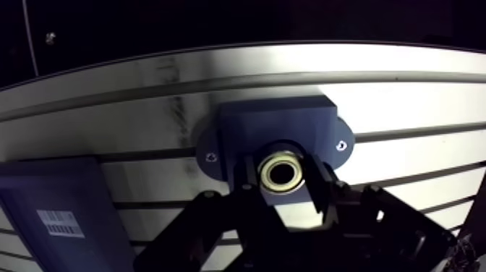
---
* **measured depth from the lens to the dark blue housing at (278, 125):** 0.172 m
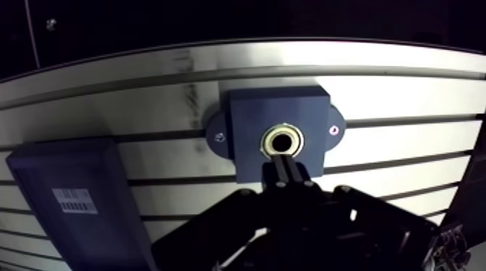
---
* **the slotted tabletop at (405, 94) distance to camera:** 0.218 m
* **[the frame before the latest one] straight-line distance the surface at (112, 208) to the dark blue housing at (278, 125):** 0.161 m
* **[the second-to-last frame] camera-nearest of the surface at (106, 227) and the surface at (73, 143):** the surface at (73, 143)
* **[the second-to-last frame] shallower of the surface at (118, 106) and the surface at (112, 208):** the surface at (118, 106)
